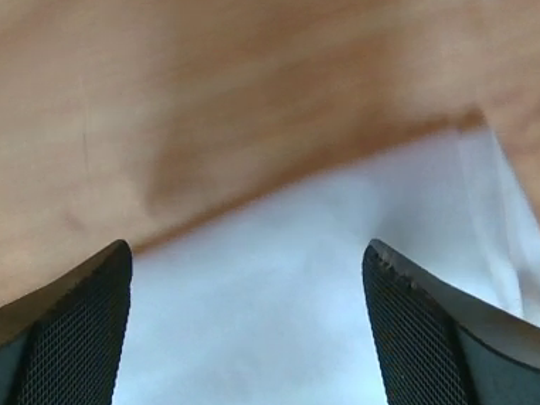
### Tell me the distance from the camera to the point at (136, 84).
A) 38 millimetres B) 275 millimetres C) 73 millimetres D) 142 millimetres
D

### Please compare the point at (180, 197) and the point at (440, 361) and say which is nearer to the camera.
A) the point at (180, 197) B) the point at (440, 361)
B

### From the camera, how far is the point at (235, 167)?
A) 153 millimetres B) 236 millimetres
A

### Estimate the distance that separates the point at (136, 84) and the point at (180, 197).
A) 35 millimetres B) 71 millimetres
A

